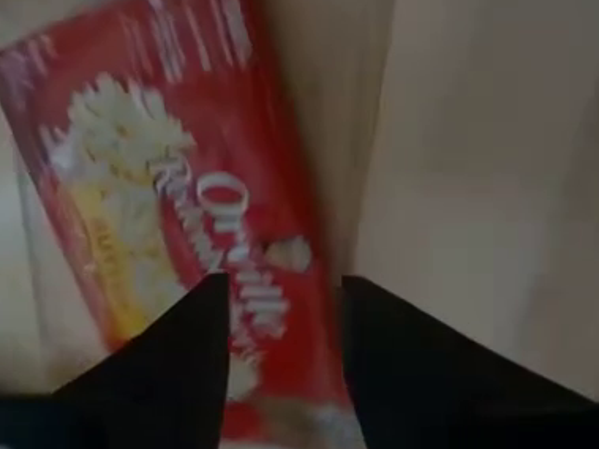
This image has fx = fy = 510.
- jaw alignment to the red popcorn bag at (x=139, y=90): left: 4 centimetres, up: 4 centimetres
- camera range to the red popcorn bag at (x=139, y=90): 15 centimetres
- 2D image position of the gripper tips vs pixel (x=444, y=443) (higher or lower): higher
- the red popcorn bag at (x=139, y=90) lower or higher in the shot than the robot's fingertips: higher
